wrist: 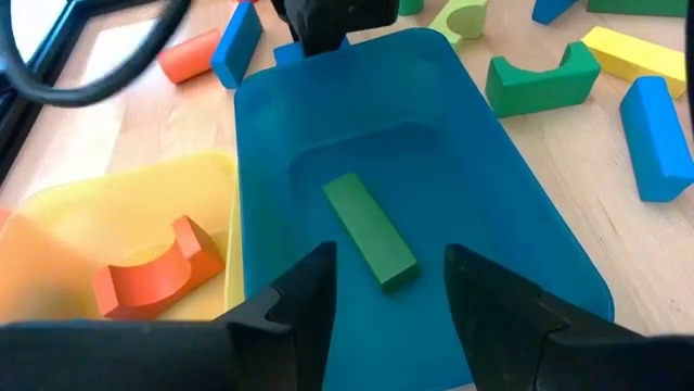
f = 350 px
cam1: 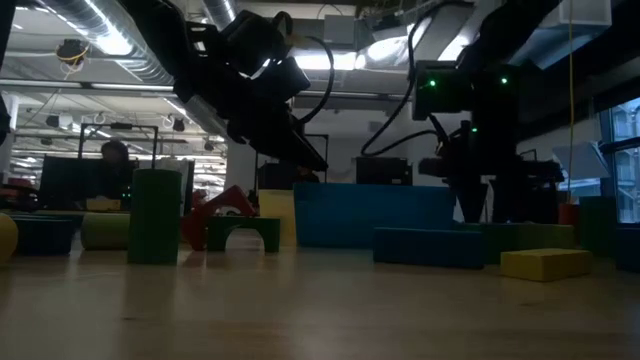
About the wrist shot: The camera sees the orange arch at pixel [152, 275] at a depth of 8.0 inches.
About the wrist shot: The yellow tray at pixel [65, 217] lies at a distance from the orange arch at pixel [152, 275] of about 2.3 inches.
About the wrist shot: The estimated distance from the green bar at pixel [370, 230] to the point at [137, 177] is 5.1 inches.
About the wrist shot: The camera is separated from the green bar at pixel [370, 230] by 7.8 inches.
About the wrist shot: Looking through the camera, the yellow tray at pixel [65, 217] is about 7.8 inches away.
